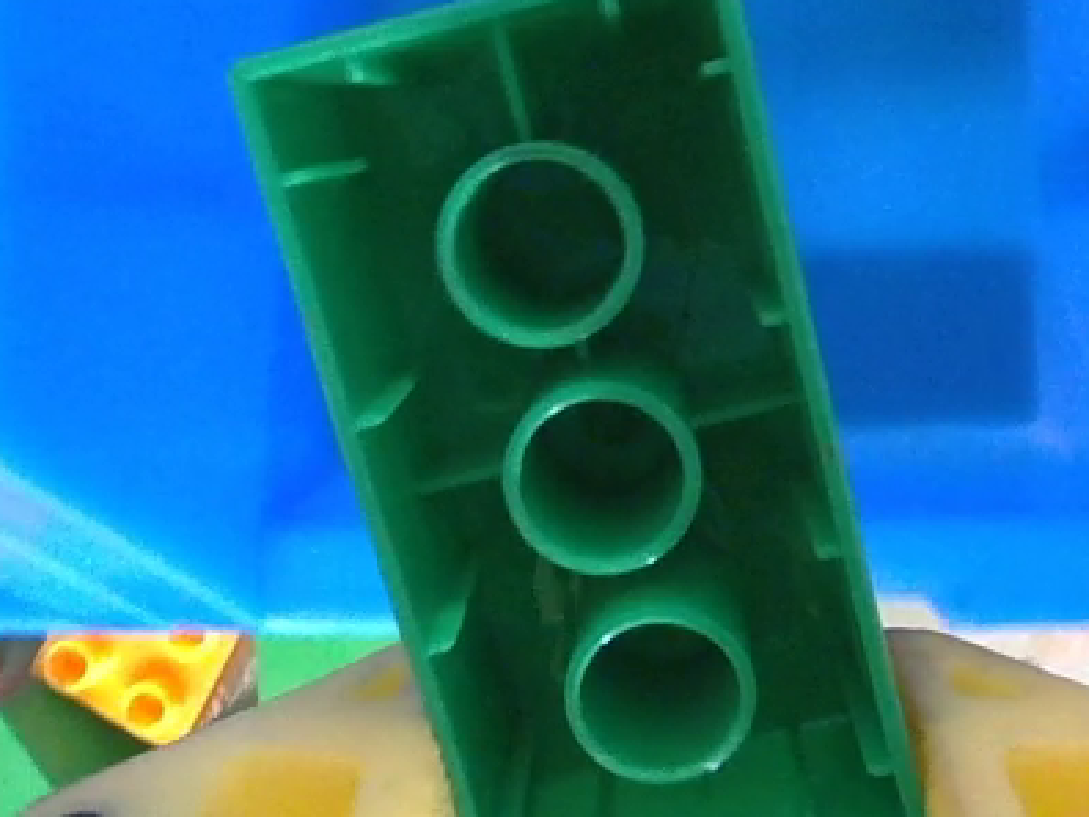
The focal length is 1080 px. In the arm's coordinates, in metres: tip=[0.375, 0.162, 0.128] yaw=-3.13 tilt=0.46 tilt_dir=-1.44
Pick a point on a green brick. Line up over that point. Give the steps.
Green brick: pixel (609, 488)
Spot straight below the gripper: (690, 688)
Gap right in the picture: about -0.006 m
Gap up in the picture: about 0.019 m
Picture right, in the arm's axes = (cos(yaw), sin(yaw)) = (cos(-3.13), sin(-3.13)) = (-1.000, -0.012)
Picture up, in the arm's axes = (-sin(yaw), cos(yaw)) = (0.012, -1.000)
Move = gap right * picture right + gap up * picture up = -0.006 * (-1.000, -0.012) + 0.019 * (0.012, -1.000) = (0.006, -0.019) m
New position = tip + move = (0.375, 0.162) + (0.006, -0.019) = (0.381, 0.143) m
Length of the move = sqrt(0.006^2 + (-0.019)^2) = 0.01992 m
Lined up to begin with (within 0.02 m)? 0.01992 < 0.02, so yes
